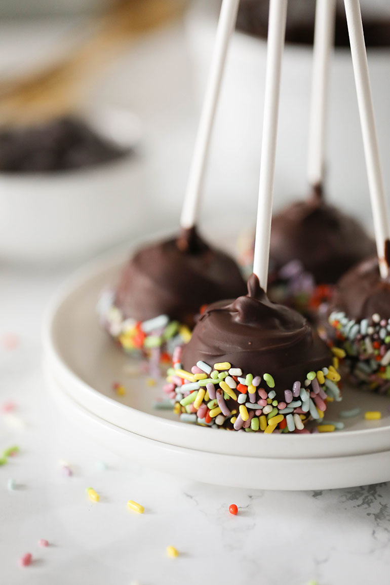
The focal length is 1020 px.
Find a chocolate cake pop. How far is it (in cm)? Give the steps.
Pixel: (252, 367)
Edge pixels: (168, 371), (337, 371)
Size in the image = 337 - 168 = 169 px
Physical size ~ 4.0 cm
Distance from the camera = focal length * physical size / size in the image = 1020 * 4.0 / 169 = 24.1 cm
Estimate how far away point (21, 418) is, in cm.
28.4
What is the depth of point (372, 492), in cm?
24.6
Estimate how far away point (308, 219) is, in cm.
30.9
